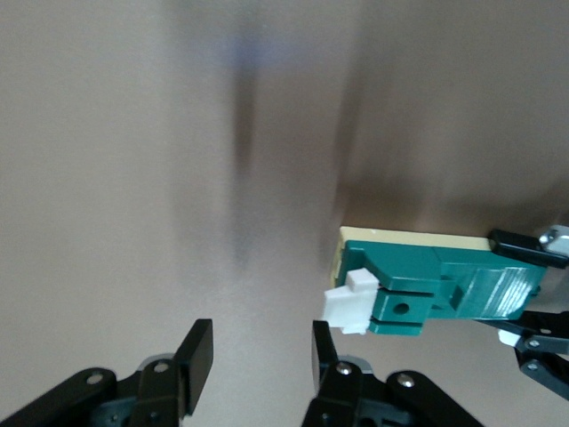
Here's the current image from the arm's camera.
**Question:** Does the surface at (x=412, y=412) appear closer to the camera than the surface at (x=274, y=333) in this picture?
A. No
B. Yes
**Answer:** B. Yes

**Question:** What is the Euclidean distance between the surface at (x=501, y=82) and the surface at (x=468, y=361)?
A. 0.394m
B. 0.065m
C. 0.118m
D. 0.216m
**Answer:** D. 0.216m

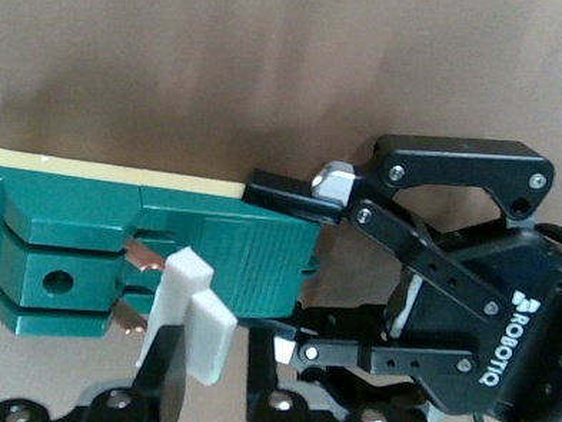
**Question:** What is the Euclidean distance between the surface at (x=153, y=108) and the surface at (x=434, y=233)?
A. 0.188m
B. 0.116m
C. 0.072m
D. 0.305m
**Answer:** B. 0.116m

